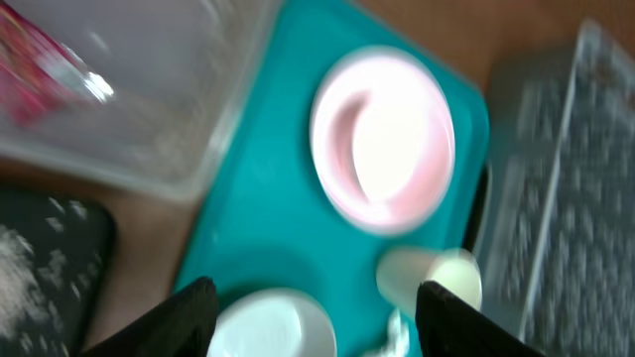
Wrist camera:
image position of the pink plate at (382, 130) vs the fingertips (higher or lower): higher
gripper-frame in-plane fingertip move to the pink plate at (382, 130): 2.8 inches right and 1.4 inches down
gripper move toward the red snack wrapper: 7.7 inches left, 1.4 inches up and 6.6 inches forward
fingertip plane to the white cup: 6.8 inches
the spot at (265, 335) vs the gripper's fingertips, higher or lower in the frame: lower
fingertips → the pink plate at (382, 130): 11.1 inches
